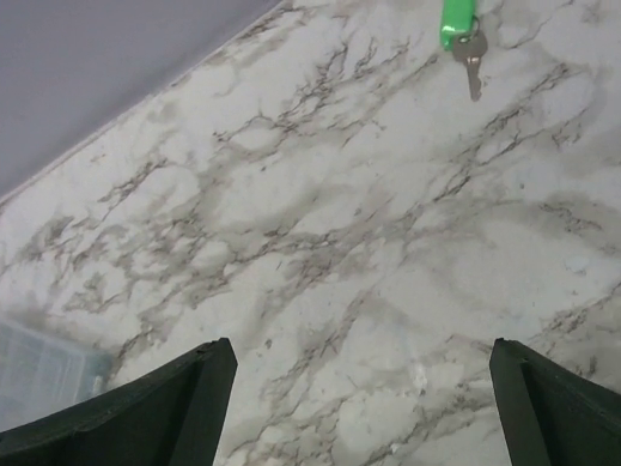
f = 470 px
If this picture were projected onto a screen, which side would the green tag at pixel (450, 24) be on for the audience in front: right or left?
Right
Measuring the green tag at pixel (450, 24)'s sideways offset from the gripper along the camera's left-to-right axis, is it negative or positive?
Positive
